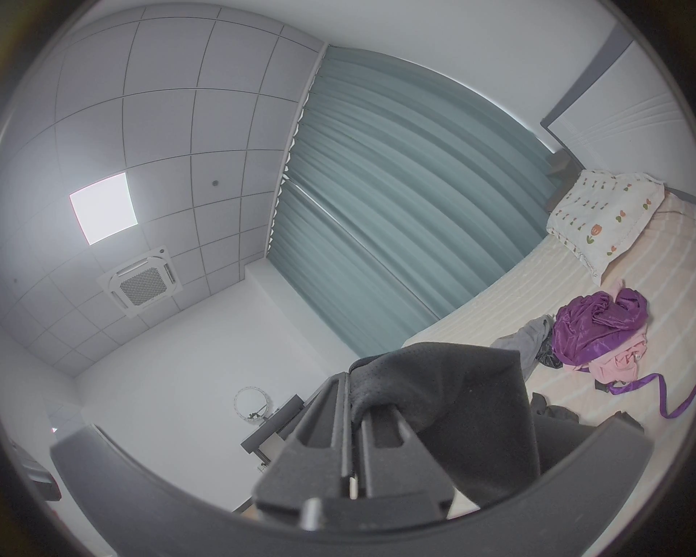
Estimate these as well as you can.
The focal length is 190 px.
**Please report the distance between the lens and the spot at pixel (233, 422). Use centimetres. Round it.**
Looks like 194 centimetres.

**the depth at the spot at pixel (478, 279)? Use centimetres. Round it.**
Around 139 centimetres.

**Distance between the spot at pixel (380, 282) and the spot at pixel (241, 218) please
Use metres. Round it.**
About 2.02 metres, straight-line.

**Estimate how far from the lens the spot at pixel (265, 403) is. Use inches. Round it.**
I'd say 89 inches.

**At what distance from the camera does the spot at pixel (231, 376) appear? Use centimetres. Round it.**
The camera is 229 centimetres from the spot at pixel (231, 376).

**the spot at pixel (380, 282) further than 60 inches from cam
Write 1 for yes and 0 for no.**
1

